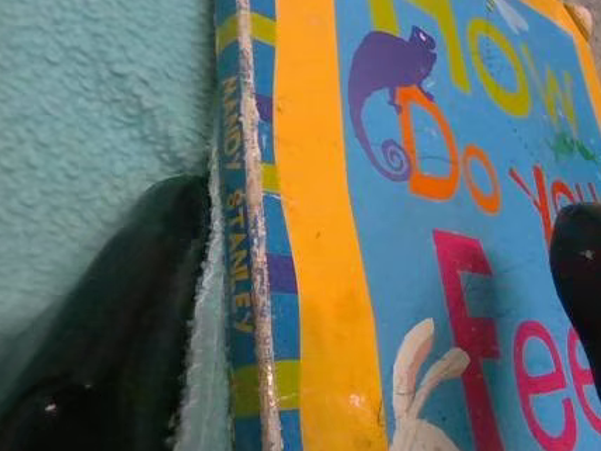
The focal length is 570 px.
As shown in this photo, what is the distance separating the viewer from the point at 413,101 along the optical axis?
121 millimetres

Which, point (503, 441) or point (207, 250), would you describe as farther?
point (503, 441)

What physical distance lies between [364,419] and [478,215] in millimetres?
55

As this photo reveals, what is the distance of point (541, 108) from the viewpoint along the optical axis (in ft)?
0.545

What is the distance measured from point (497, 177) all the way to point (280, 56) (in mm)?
66

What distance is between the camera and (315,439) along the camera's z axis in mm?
84

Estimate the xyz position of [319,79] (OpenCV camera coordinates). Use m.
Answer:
(0.004, -0.027, 0.103)

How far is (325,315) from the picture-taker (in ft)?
0.296

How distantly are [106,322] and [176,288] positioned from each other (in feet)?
0.038

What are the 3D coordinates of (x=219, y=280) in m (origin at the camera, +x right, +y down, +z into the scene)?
(-0.012, 0.008, 0.088)

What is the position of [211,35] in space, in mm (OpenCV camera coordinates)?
(-16, -35, 105)

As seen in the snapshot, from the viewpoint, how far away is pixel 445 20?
142 mm

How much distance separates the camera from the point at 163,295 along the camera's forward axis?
7.4 cm

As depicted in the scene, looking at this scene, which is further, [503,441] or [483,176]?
[483,176]

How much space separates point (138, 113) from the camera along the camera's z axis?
9.5 centimetres

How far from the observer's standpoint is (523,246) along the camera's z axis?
13.2 centimetres

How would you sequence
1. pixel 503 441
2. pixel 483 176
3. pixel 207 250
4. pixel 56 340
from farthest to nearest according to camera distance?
1. pixel 483 176
2. pixel 503 441
3. pixel 207 250
4. pixel 56 340

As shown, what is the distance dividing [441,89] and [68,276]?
89 millimetres

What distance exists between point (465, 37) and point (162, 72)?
0.086 m

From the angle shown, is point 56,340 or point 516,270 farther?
point 516,270

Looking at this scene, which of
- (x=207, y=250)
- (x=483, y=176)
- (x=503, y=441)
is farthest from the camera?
(x=483, y=176)

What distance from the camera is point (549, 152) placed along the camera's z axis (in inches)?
6.35
